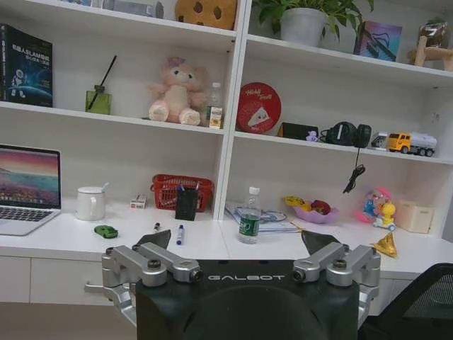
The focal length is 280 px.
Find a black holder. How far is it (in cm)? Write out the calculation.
Location: (187, 202)
Edge pixels: (176, 202), (197, 204)
Apparent size = √((197 - 176)² + (204 - 202)²) = 21 px
Actual size ≈ 7.7 cm
Distance from the camera = focal length × actual size / apparent size = 280 × 7.7 / 21 = 102.7 cm
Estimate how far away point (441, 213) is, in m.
1.21
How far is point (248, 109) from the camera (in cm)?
118.3
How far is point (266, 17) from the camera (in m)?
1.05
